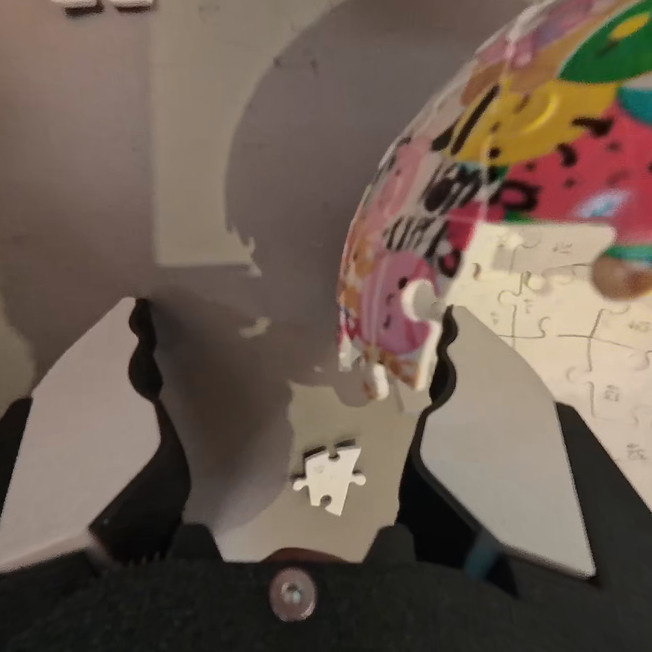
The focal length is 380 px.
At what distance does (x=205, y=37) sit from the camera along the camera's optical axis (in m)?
0.108

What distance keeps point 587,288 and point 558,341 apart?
0.065 ft

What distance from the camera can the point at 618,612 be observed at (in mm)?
55

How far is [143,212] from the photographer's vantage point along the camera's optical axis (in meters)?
0.122

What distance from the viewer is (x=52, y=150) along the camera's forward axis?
0.110m

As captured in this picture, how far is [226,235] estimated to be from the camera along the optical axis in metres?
0.130

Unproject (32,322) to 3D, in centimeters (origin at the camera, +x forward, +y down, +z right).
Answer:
(12.8, -0.1, -10.5)

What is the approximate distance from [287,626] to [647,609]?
1.91 inches

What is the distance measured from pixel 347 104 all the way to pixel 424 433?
0.102 metres

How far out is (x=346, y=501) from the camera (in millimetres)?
188

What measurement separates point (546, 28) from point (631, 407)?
12.6cm

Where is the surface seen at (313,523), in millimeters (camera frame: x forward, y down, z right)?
(190, 98, -8)

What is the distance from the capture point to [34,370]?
0.134 m

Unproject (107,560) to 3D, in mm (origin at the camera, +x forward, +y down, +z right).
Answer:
(58, 37, -35)

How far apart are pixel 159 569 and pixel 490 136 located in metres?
0.072

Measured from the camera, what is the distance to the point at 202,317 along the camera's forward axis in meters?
0.139

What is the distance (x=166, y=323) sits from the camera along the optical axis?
138 millimetres
